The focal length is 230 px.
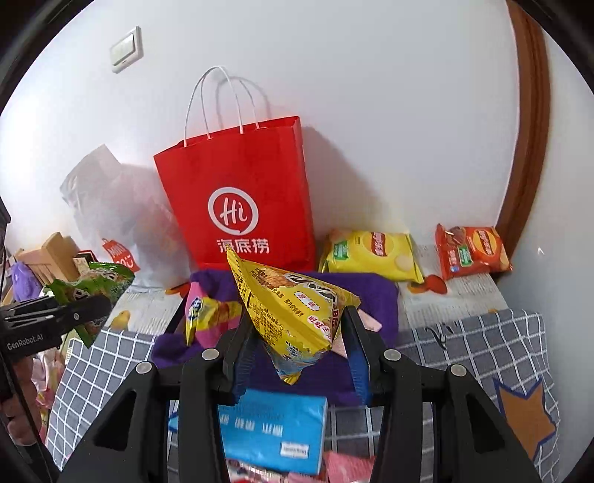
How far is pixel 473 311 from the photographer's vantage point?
12.10 inches

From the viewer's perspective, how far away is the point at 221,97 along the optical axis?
0.304 m

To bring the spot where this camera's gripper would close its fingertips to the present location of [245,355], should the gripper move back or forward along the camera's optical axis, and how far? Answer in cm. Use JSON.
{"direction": "back", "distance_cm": 4.5}

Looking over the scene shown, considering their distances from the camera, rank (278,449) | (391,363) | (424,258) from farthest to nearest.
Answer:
(424,258)
(278,449)
(391,363)

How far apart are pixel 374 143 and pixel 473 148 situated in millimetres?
212

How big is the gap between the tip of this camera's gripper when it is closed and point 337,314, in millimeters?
30

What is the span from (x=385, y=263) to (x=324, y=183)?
0.595 ft

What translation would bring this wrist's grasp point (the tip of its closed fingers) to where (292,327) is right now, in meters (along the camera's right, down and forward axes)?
(-0.005, -0.006, -0.038)

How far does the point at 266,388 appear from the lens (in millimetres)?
254

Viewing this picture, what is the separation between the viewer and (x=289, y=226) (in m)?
0.335

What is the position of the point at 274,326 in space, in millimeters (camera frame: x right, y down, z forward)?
(-11, 31, 92)

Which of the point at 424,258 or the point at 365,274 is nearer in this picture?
the point at 365,274

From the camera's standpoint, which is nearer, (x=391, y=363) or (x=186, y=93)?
(x=391, y=363)

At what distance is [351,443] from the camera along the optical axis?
190mm

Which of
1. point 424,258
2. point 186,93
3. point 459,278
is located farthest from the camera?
point 424,258

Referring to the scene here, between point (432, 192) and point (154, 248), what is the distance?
54.7 centimetres

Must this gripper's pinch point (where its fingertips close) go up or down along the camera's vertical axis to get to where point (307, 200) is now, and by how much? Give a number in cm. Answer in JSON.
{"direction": "up", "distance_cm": 11.9}

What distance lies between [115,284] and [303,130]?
345mm

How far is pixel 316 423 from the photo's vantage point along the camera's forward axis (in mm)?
175

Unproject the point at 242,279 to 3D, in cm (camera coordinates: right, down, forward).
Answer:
(-2.8, 1.2, 10.6)

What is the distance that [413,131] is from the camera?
0.322 meters

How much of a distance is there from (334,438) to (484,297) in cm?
35.6

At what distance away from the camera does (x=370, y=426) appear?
20.4cm

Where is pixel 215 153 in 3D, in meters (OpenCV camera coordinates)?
(-0.117, -0.134, 0.272)

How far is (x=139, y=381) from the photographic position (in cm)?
5.5

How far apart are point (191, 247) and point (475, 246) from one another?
0.559 m

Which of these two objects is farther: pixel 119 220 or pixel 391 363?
pixel 119 220
